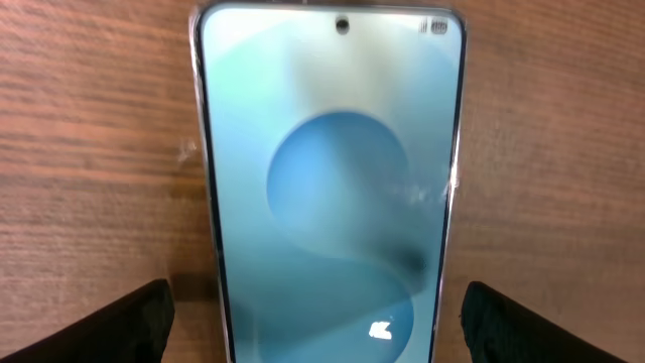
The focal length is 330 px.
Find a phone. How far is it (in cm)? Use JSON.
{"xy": [328, 81], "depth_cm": 8.4}
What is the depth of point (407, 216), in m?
0.100
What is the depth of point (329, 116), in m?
0.086
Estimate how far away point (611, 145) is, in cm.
12.2
